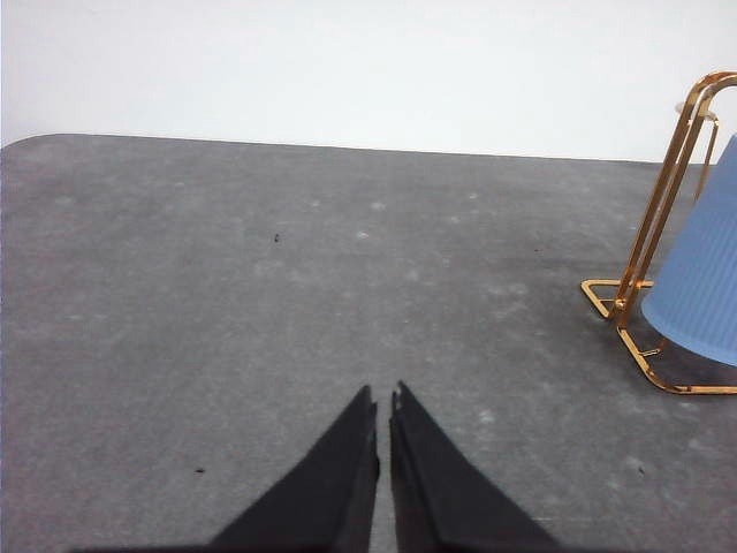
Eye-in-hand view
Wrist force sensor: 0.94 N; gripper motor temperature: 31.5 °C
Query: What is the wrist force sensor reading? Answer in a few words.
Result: 0.94 N
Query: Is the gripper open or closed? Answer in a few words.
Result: Nearly closed, small gap
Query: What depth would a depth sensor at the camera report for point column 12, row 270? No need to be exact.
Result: Approx. 389 mm.
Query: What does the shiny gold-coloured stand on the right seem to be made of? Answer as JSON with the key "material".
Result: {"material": "metal"}
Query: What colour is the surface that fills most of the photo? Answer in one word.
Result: Gray
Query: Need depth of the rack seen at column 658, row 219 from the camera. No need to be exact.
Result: Approx. 329 mm.
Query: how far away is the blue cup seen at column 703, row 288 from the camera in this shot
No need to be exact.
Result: Approx. 280 mm.
